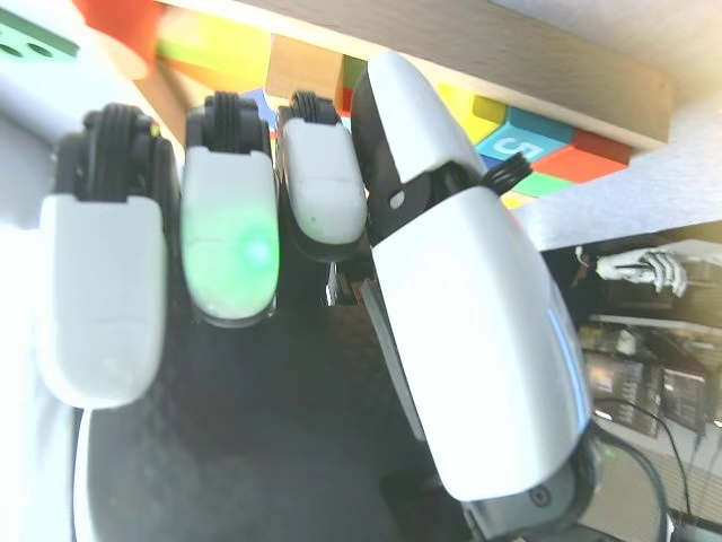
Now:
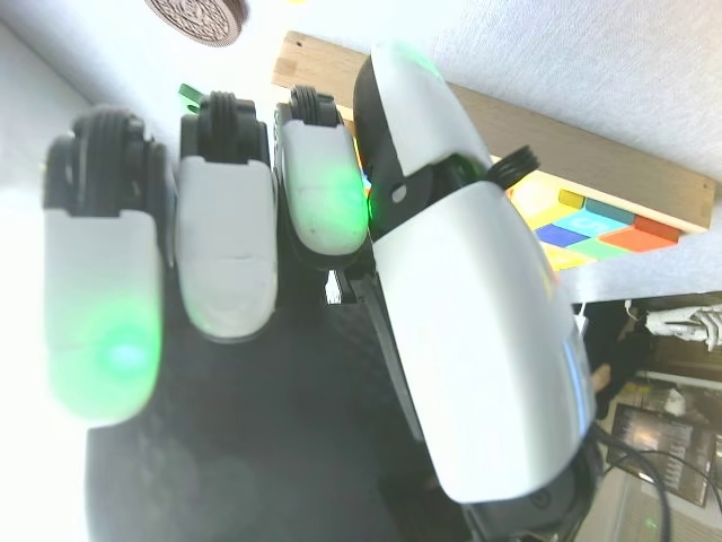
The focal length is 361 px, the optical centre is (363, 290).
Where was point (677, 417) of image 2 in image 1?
[628, 355]
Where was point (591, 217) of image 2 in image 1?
[519, 136]
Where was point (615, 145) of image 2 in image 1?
[543, 29]
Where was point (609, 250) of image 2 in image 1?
[548, 182]
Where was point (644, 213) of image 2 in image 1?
[586, 126]
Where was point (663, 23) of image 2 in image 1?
out of view
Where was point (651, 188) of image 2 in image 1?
[594, 88]
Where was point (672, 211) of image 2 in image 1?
[622, 120]
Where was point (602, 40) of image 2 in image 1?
out of view
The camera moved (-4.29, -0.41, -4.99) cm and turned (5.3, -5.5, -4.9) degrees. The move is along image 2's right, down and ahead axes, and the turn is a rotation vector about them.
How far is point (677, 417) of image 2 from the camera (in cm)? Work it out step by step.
In image 1: (628, 355)
Lens distortion: too large to triangulate
Depth by eye ≈ 158.7 cm
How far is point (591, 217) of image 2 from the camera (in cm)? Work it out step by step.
In image 1: (519, 136)
Lens distortion: small
With the camera's turn undone = (519, 136) rotated by (-5.3, 5.5, 4.9) degrees = (568, 183)
Parallax in y = 183 − 217 = -34 px
Pixels from centre = 183 − 290 = -107 px
Depth = (focal length × move down − pixels from centre × move ahead) ÷ parallax = (361 × (-0.41) − (-107) × (-4.99)) ÷ (-34) = (-148.01 − 533.93) ÷ (-34) = -681.94 ÷ (-34) = 20.1 cm
